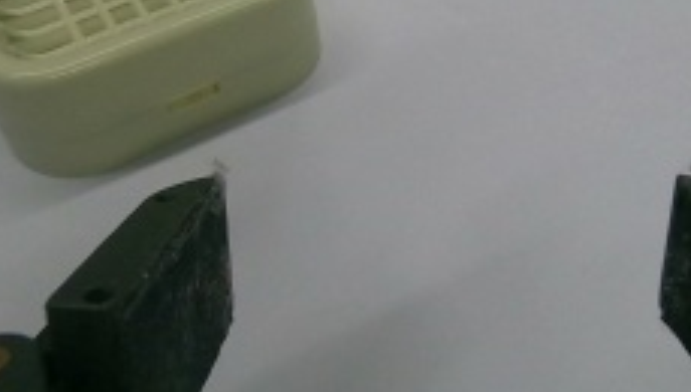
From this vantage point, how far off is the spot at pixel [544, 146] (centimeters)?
16.8

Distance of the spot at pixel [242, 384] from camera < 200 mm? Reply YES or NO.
YES

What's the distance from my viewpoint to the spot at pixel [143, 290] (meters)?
0.071

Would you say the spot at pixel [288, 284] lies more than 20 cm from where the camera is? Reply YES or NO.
NO

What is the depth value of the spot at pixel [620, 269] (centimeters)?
14.8

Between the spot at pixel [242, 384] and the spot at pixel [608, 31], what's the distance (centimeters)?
14.4

